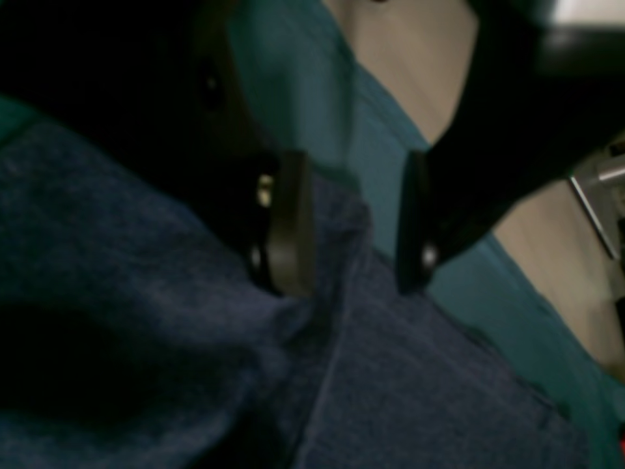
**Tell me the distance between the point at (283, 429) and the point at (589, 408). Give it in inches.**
about 13.7 in

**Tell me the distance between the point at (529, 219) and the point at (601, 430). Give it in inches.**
about 8.7 in

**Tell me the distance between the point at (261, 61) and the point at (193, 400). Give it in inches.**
about 6.4 in

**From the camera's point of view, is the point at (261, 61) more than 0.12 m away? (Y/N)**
Y

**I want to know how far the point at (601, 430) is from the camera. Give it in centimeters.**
about 31.4 cm

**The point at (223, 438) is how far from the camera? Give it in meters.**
about 0.113 m

